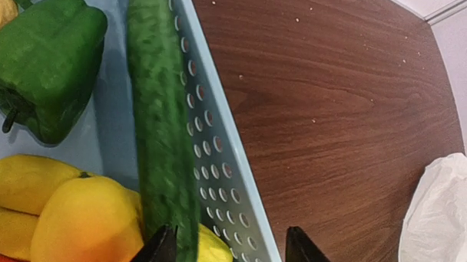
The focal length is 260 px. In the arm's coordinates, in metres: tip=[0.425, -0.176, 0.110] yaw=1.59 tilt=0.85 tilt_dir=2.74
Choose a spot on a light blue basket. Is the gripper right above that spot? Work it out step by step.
Light blue basket: pixel (99, 145)
Going straight down, the gripper lands at: (203, 228)
Offset right in the image ≈ -0.059 m
Offset up in the image ≈ 0.046 m
Image right, in the arm's axes = (cos(yaw), sin(yaw)) = (cos(1.59), sin(1.59)) = (-0.019, 1.000)
Image up, in the arm's axes = (-sin(yaw), cos(yaw)) = (-1.000, -0.019)
Move = offset right * image right + offset up * image up = -0.059 * (-0.019, 1.000) + 0.046 * (-1.000, -0.019) = (-0.045, -0.060) m
Target = tip + move = (0.425, -0.176) + (-0.045, -0.060) = (0.380, -0.236) m
Length of the move = sqrt((-0.045)^2 + (-0.060)^2) = 0.075 m
Lined up (within 0.02 m)? 0.075 >= 0.02, so no
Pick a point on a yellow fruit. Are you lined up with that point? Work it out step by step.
Yellow fruit: pixel (87, 239)
Going straight down, the gripper lands at: (203, 228)
Offset right in the image ≈ -0.057 m
Offset up in the image ≈ -0.006 m
Image right, in the arm's axes = (cos(yaw), sin(yaw)) = (cos(1.59), sin(1.59)) = (-0.019, 1.000)
Image up, in the arm's axes = (-sin(yaw), cos(yaw)) = (-1.000, -0.019)
Move = offset right * image right + offset up * image up = -0.057 * (-0.019, 1.000) + (-0.006) * (-1.000, -0.019) = (0.007, -0.057) m
Target = tip + move = (0.425, -0.176) + (0.007, -0.057) = (0.432, -0.233) m
Length of the move = sqrt(0.007^2 + (-0.057)^2) = 0.057 m
Lined up (within 0.02 m)? 0.057 >= 0.02, so no
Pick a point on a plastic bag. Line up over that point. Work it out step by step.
Plastic bag: pixel (433, 237)
Going straight down, the gripper lands at: (203, 228)
Offset right in the image ≈ 0.310 m
Offset up in the image ≈ -0.067 m
Image right, in the arm's axes = (cos(yaw), sin(yaw)) = (cos(1.59), sin(1.59)) = (-0.019, 1.000)
Image up, in the arm's axes = (-sin(yaw), cos(yaw)) = (-1.000, -0.019)
Move = offset right * image right + offset up * image up = 0.310 * (-0.019, 1.000) + (-0.067) * (-1.000, -0.019) = (0.061, 0.311) m
Target = tip + move = (0.425, -0.176) + (0.061, 0.311) = (0.486, 0.135) m
Length of the move = sqrt(0.061^2 + 0.311^2) = 0.317 m
Lined up before the move (within 0.02 m)? 0.317 >= 0.02, so no
